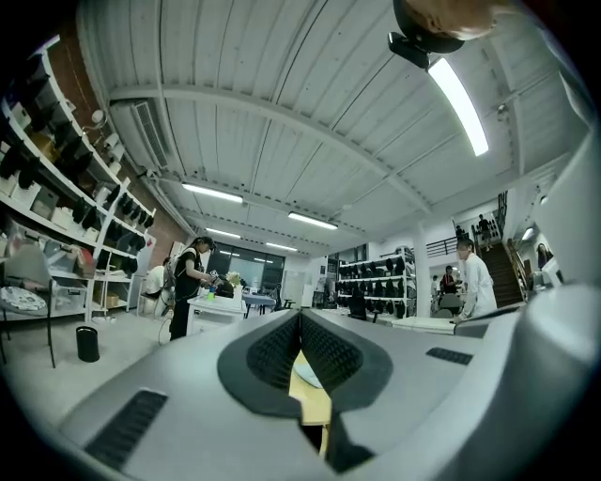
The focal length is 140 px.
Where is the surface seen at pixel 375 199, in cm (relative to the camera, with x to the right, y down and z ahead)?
(159.0, -86.6, 268.0)

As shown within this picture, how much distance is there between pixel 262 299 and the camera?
301.0 cm

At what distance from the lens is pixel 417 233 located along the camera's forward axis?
2678 mm

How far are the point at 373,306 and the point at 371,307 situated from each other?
48 mm

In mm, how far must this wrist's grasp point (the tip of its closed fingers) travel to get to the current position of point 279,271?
5290

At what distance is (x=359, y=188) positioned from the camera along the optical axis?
2.448 metres

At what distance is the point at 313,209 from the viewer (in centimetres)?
340.9

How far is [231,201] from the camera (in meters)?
3.327

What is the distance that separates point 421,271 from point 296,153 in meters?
3.290

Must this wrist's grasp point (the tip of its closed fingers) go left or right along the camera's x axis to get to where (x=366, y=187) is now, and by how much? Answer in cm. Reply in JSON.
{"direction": "right", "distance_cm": 125.1}

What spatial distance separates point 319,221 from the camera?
3.120 metres

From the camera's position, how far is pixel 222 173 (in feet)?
7.907

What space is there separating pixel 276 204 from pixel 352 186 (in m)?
1.666

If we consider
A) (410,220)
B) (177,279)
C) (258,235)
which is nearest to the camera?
(177,279)

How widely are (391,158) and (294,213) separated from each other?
199.1 cm

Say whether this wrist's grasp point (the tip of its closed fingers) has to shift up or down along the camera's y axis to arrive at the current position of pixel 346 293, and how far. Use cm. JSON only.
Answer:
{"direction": "down", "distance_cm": 137.3}

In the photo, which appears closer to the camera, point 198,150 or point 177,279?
point 177,279

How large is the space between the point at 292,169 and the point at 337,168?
2.444 ft

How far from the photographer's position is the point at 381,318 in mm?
2442

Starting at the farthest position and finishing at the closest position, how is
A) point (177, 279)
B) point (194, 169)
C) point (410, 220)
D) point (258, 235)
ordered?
point (258, 235)
point (410, 220)
point (194, 169)
point (177, 279)

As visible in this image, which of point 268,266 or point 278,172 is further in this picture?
point 268,266

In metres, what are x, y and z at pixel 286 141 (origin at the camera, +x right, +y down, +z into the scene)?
(-0.161, -1.393, 1.738)

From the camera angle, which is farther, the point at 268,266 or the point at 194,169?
the point at 268,266

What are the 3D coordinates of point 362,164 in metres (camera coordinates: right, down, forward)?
(0.999, -1.188, 1.940)

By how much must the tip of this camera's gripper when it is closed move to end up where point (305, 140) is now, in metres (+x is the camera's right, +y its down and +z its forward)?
(0.090, -1.430, 1.589)

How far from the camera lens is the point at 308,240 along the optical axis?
5.271 metres

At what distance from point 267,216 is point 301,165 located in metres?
2.128
